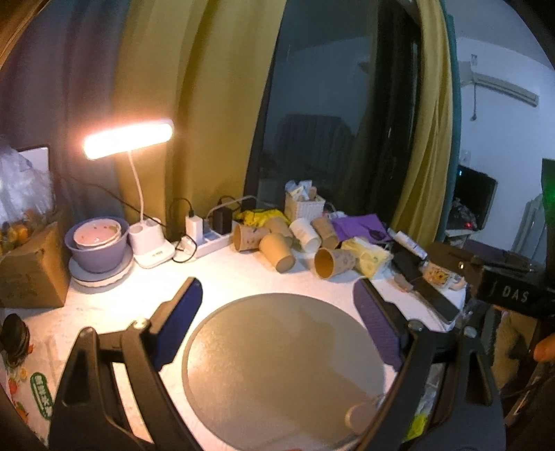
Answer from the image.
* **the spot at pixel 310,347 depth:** 30.1 cm
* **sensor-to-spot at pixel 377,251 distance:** 49.0 cm
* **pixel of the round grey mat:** 284,368
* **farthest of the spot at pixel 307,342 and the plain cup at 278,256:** the plain cup at 278,256
